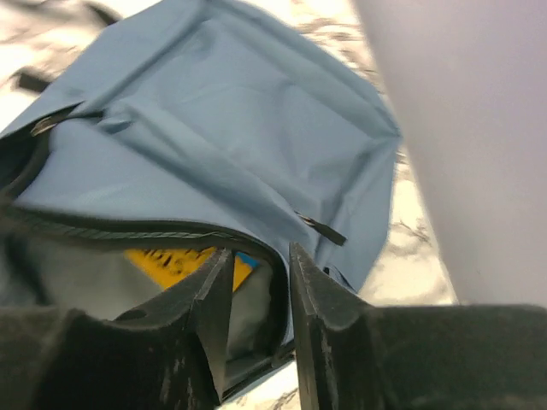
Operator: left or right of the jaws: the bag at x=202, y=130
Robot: Left.
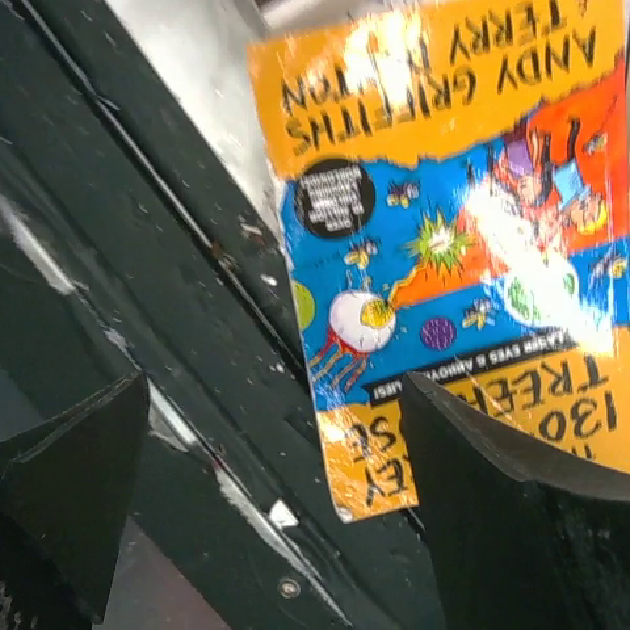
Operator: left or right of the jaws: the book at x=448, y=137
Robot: Right.
